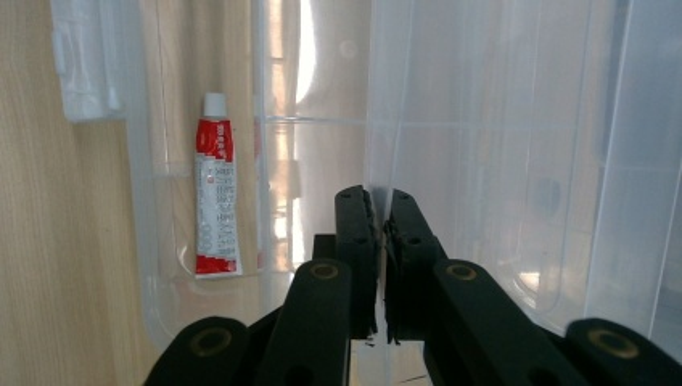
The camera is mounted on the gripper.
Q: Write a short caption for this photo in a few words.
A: Gripper above a bin holding a small tube
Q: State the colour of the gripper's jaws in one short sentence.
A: The gripper's jaws are black.
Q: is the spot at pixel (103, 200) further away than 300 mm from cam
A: no
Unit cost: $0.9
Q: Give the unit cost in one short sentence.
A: The unit cost is $0.9.
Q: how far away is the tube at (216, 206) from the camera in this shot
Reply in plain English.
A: Roughly 249 mm.
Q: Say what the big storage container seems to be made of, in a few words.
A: Clear plastic
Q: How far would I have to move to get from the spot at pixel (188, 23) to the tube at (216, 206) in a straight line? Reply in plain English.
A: Roughly 130 mm in a straight line.
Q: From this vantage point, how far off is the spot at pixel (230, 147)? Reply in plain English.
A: Roughly 246 mm.
